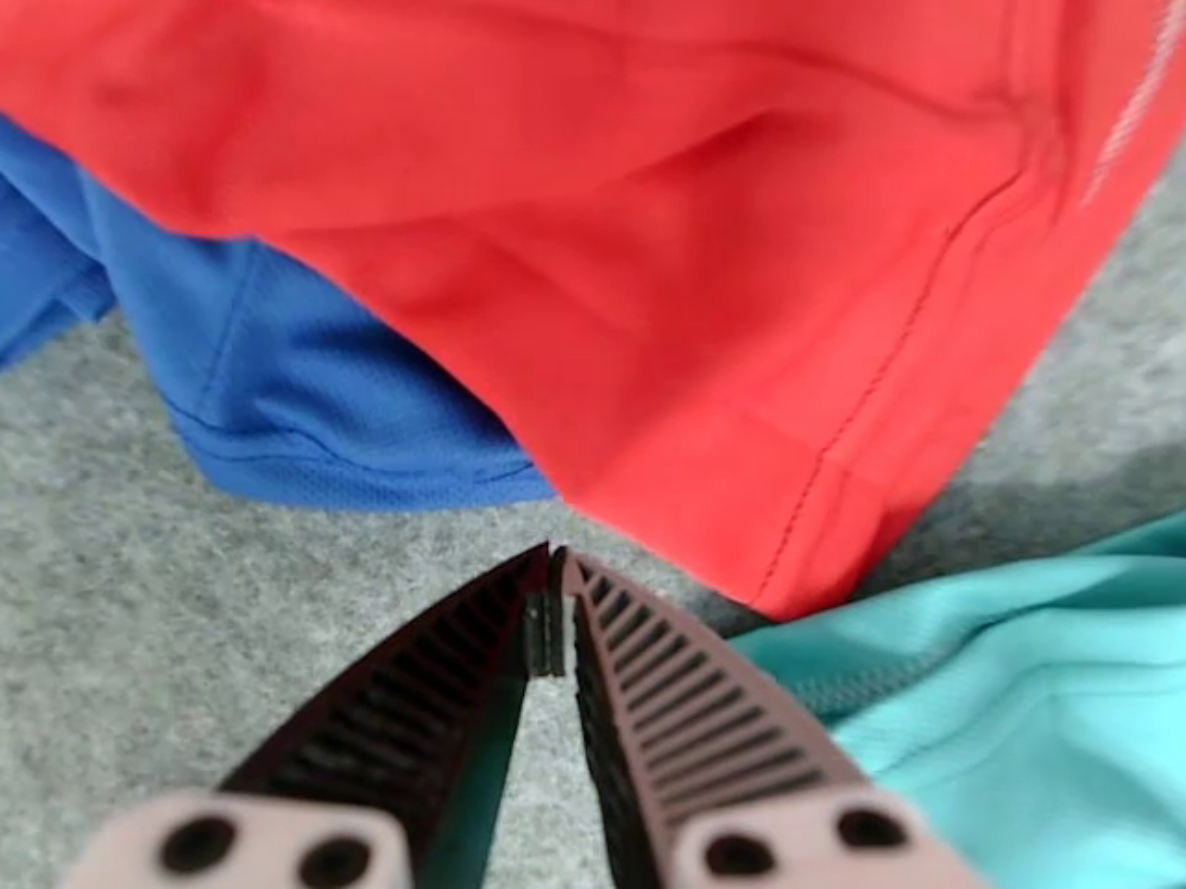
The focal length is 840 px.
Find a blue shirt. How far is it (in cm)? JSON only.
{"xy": [317, 410], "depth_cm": 13.7}
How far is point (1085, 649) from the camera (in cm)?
16.0
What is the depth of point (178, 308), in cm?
12.9
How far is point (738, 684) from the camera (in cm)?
9.7
